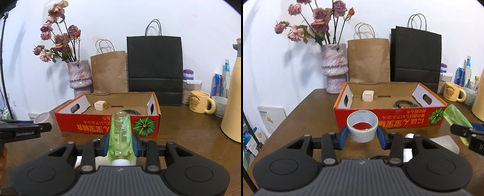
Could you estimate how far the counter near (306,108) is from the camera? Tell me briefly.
41.0 cm.

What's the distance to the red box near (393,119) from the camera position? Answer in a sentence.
Its depth is about 27.8 cm.

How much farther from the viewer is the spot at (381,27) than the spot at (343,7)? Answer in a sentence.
The spot at (381,27) sits 18.7 cm further back.

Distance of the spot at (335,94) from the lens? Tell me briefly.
Maybe 53.5 cm.

